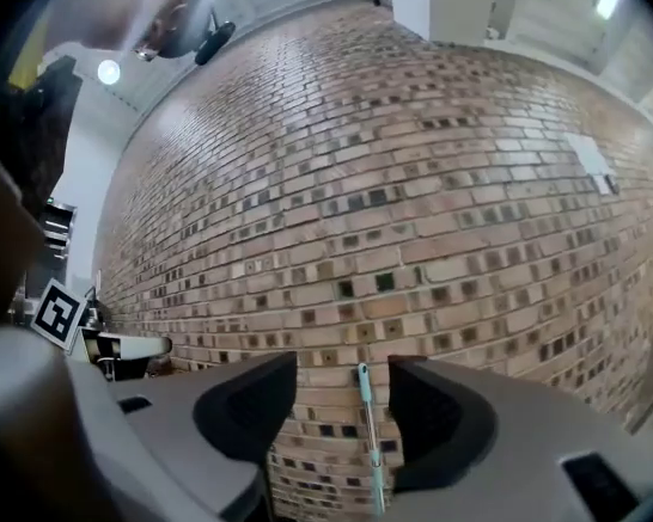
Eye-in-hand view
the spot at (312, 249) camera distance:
20.5 in.
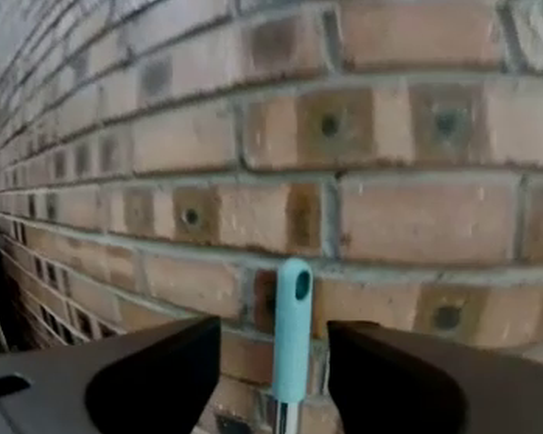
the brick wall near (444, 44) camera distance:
4.1 in.
